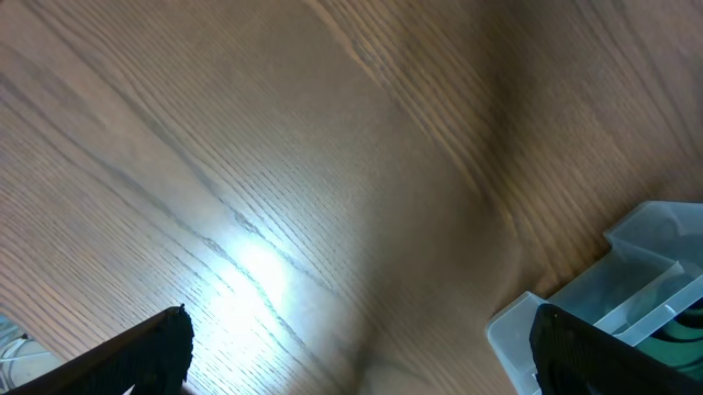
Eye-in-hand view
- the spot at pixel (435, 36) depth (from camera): 35.2 cm
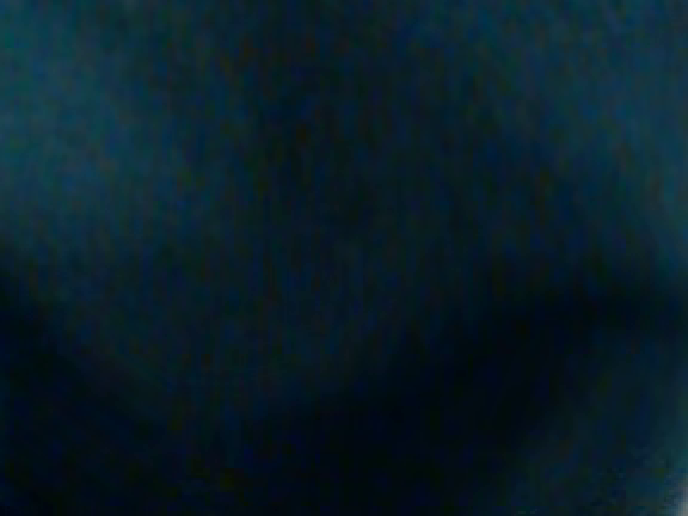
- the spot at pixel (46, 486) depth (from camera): 11.7 cm
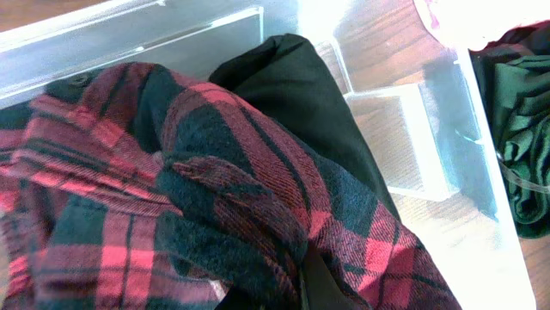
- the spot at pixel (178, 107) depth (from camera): 12.5 cm
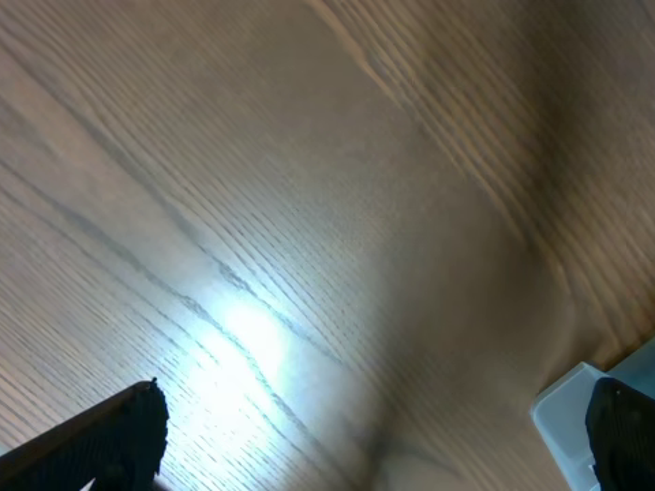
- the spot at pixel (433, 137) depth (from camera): 35.3 cm
